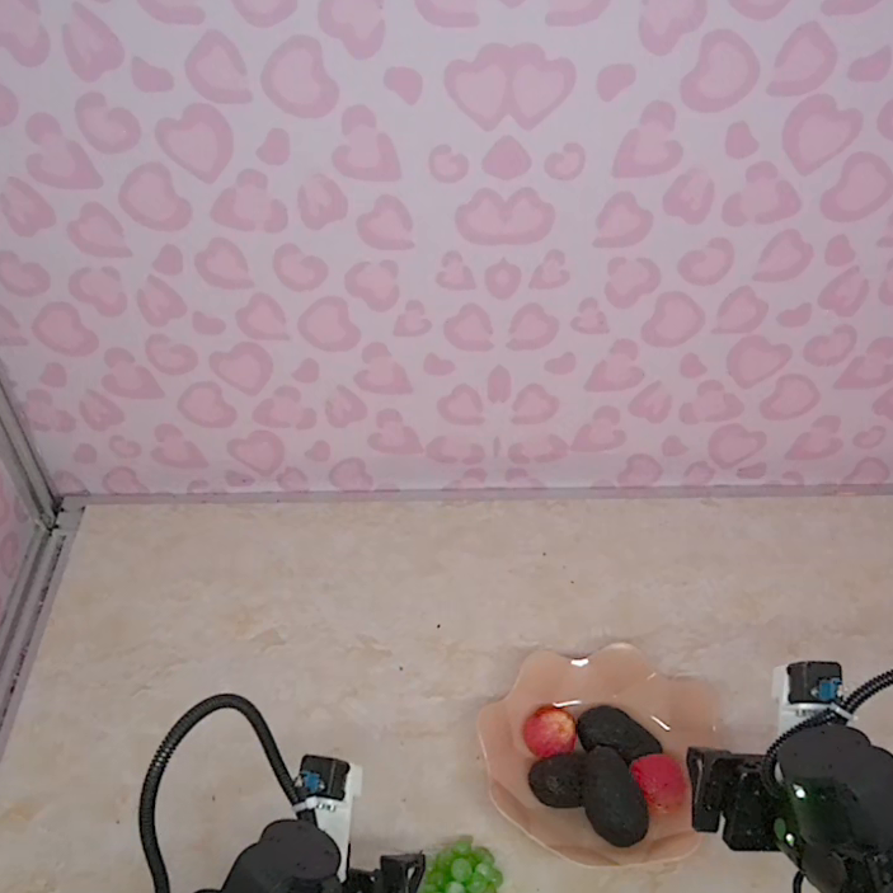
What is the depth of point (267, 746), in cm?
69.2
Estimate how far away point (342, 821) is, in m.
0.73
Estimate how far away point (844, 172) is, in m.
0.95
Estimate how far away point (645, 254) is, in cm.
101.9
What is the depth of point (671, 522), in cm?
120.4
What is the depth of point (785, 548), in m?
1.18
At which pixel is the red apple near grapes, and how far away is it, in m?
(549, 729), 0.946 m
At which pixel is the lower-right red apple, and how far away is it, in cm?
(663, 785), 90.0 cm
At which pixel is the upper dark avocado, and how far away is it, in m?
(557, 780), 0.916 m
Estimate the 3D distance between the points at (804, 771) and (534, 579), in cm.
58.5
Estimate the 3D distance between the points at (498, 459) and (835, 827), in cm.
73.0
